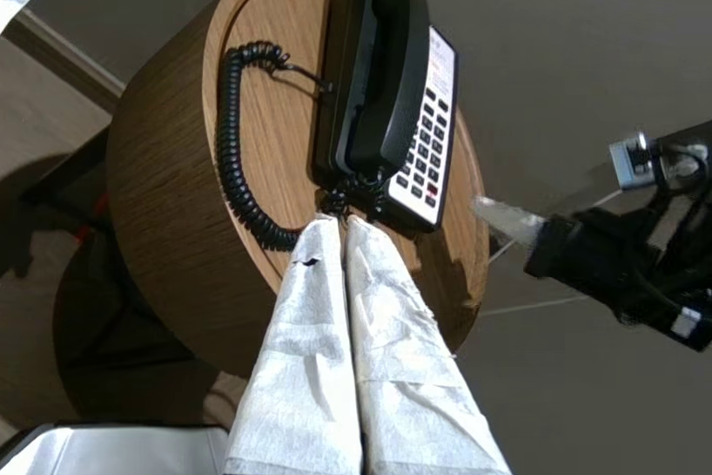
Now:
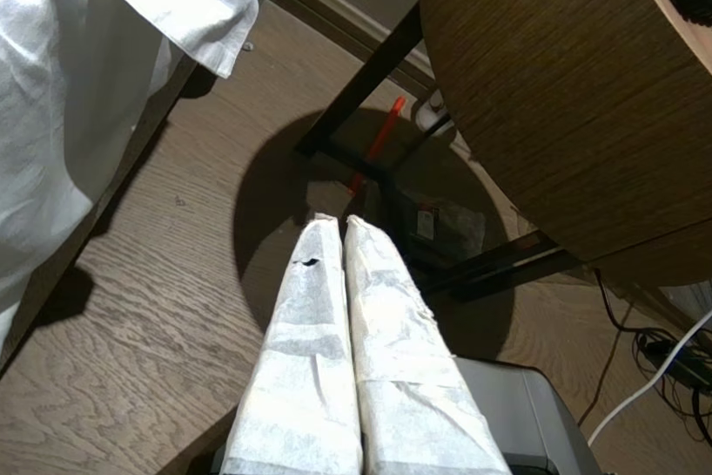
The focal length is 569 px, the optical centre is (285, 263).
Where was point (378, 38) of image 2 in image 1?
[113, 91]
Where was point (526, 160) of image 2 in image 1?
[179, 313]
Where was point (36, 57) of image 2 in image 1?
out of view
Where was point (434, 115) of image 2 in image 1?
hidden
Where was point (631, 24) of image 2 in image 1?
[232, 254]
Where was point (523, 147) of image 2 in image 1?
[176, 304]
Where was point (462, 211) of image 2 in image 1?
hidden
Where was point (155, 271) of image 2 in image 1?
out of view
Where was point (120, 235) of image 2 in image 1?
out of view
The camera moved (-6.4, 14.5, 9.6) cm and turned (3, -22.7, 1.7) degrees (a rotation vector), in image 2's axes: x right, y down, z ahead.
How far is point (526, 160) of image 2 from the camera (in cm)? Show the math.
Match in image 1: (179, 313)
Lens distortion: small
Corrected for the turn = (179, 313) rotated by (-3, 22.7, -1.7) degrees = (410, 344)
Shift in y = 344 - 160 = 184 px
Pixels from centre = 344 - 263 = 81 px
Depth = (focal length × move down - pixels from centre × move ahead) / shift = (569 × 14.5 - 81 × 9.6) / 184 = (8250.5 - 777.6) / 184 = 7472.9 / 184 = 40.6 cm
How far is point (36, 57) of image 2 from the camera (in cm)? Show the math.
Match in image 1: out of view, so can't triangulate
Depth by eye ≈ 23.2 cm
